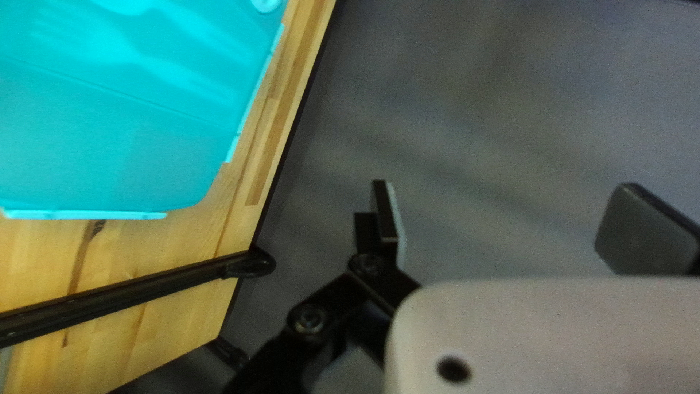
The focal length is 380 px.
- Could you estimate how far the spot at (682, 136) is from the camera (centimetres)? Just the number.
= 48.6
- Tell which is farther away: the spot at (629, 108) or the black rail at (131, 290).
= spot at (629, 108)
- I want the one farther from the camera, the spot at (311, 359) or the dark grey curtain at (474, 95).
= dark grey curtain at (474, 95)
- Roughly how far is the black rail at (131, 290) from the spot at (148, 364) in the actual scene (centimetres)? Just the number.
= 15.7
- Camera distance of the spot at (148, 364) (centimetres)? Just the number.
= 48.8
- how far behind the spot at (77, 147), depth-wise, is the spot at (527, 93) (centimetres)? Just the number.
= 30.5
